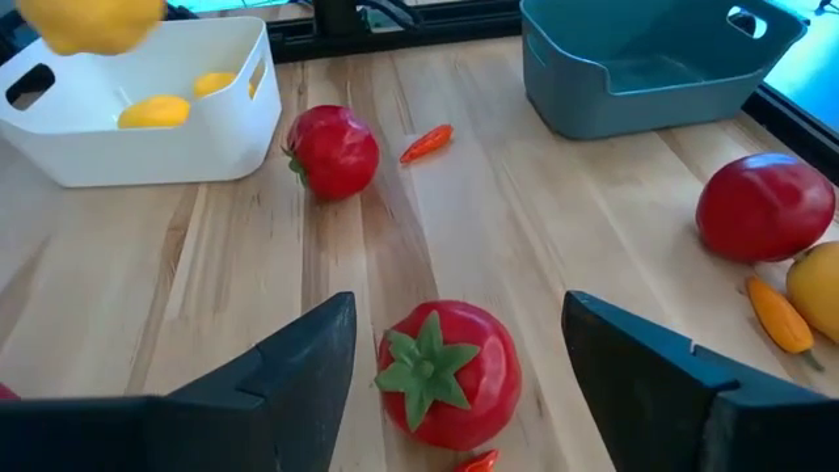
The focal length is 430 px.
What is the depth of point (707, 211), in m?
0.28
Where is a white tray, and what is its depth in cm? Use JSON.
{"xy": [144, 144], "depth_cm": 31.4}
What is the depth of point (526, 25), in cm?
37.2
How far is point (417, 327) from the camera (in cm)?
19.0
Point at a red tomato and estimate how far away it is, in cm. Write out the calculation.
Location: (446, 370)
Opposite edges: (442, 446), (456, 302)
Span in the image = sqrt((456 - 442)^2 + (446 - 302)^2) = 145 px
True span: about 6.1 cm
Depth = focal length * true span / span in the image = 430 * 6.1 / 145 = 18.1 cm
